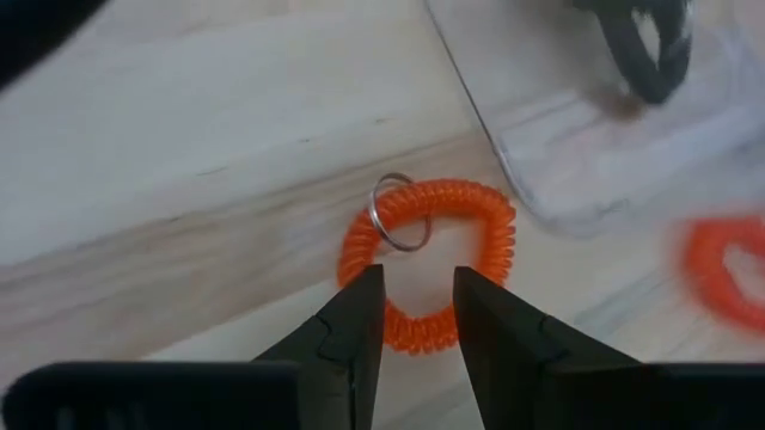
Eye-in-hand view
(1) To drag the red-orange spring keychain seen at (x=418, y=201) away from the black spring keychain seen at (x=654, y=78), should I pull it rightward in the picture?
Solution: no
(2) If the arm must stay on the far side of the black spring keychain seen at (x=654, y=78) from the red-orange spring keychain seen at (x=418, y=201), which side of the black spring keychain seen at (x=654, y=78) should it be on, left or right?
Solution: right
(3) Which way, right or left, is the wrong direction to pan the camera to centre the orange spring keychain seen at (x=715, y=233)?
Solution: left
